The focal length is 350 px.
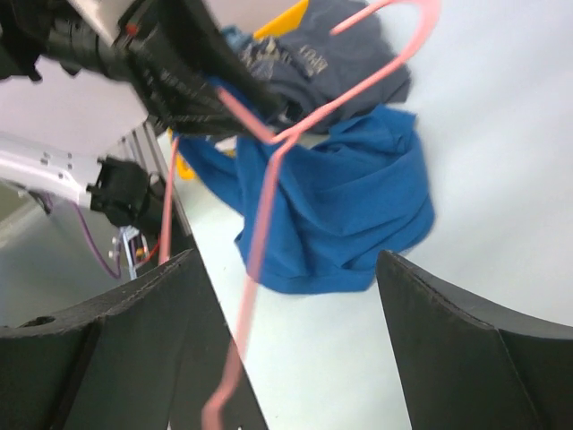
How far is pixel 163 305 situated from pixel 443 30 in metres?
0.662

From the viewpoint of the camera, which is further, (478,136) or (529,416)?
(478,136)

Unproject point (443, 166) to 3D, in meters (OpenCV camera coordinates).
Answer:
(0.206, -0.068, 0.468)

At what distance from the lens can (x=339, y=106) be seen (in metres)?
0.518

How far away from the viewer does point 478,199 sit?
0.430 metres

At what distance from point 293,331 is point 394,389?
0.135 m

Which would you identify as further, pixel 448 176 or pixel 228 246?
pixel 228 246

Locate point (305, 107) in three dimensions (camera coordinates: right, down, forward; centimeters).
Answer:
(2.2, -15.9, 51.0)

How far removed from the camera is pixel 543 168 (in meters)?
0.417

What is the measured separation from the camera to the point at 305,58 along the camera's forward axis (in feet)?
1.810

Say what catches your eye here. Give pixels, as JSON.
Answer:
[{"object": "hanger", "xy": [265, 206]}]

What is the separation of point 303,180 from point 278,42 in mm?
253

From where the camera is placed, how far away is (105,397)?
0.243 feet

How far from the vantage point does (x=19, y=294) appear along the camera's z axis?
2.261ft

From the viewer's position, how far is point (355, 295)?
0.431m

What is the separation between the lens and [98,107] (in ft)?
2.403

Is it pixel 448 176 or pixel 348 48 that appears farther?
pixel 348 48

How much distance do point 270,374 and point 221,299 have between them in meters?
0.130
